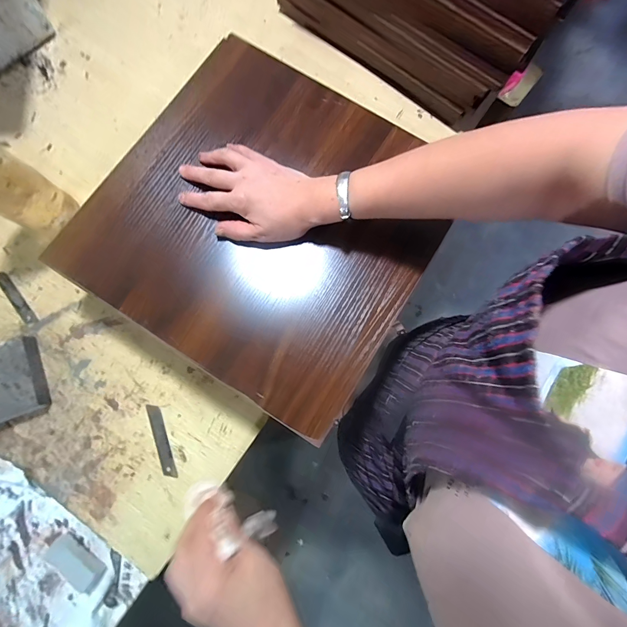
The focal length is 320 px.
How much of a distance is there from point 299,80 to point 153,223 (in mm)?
262

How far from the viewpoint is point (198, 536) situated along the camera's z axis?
0.297 metres

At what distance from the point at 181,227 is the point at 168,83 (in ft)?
1.119

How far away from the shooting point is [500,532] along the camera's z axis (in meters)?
0.185

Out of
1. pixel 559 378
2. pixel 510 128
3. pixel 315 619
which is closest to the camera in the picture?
pixel 559 378

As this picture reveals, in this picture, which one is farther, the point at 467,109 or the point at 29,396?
the point at 467,109

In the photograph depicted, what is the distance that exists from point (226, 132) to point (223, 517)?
0.438 m

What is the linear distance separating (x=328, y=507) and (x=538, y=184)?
134.0 cm

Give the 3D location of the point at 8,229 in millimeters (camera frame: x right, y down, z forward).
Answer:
(-453, -125, 472)

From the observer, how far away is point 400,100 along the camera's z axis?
0.542m

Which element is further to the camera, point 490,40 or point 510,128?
point 490,40

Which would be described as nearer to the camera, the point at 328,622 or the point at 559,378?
the point at 559,378

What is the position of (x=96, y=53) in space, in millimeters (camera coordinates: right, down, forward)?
(-372, -446, 544)

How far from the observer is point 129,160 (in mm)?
385

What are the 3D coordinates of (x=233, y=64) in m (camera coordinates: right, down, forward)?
(-0.105, -0.325, 0.415)

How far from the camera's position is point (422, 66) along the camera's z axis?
484 mm

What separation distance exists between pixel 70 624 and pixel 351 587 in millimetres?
1250

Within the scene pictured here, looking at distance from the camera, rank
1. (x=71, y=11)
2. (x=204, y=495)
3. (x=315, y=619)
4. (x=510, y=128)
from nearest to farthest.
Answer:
1. (x=510, y=128)
2. (x=204, y=495)
3. (x=71, y=11)
4. (x=315, y=619)

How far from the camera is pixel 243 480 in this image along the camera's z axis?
1170 millimetres

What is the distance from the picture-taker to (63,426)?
1.397 ft

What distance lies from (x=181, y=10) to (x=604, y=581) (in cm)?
86.3

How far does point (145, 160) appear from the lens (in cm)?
38.5

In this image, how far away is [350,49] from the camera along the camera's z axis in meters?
0.544
